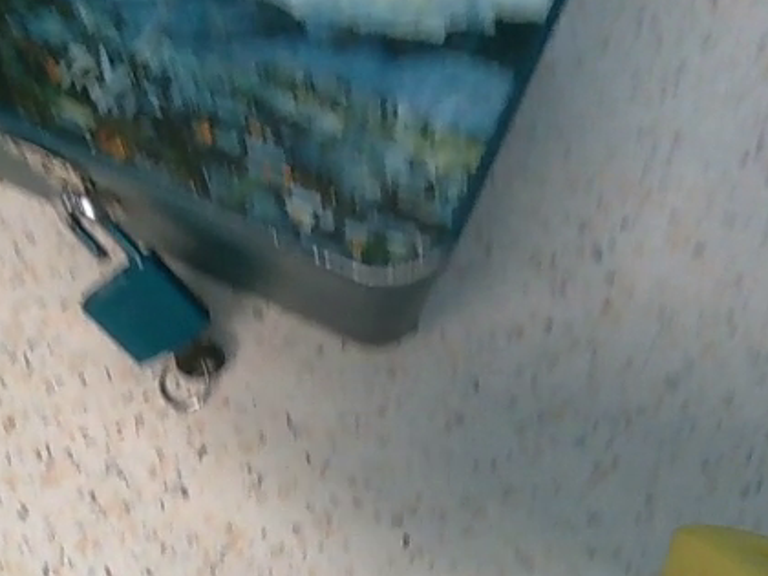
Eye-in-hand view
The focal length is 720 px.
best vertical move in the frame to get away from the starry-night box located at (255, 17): down
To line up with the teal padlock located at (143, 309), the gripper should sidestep left.
